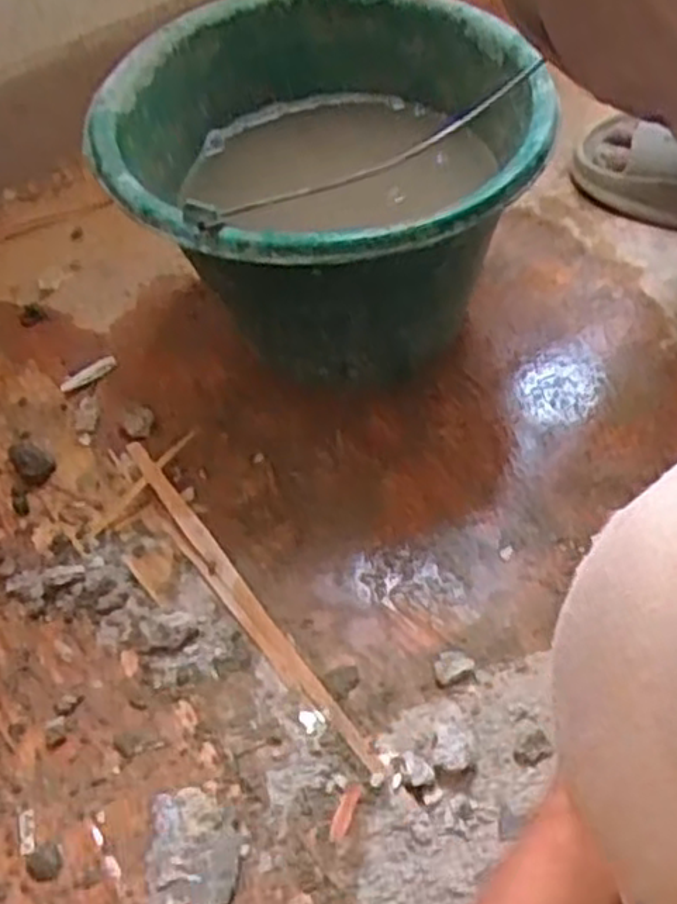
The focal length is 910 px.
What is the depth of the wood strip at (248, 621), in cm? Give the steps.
Edges: (128, 448), (379, 778)
Actual size ≈ 24.5 cm
Apparent size = √((379 - 128)² + (778 - 448)²) = 415 px
Distance from the camera = focal length × actual size / apparent size = 910 × 24.5 / 415 = 53.7 cm
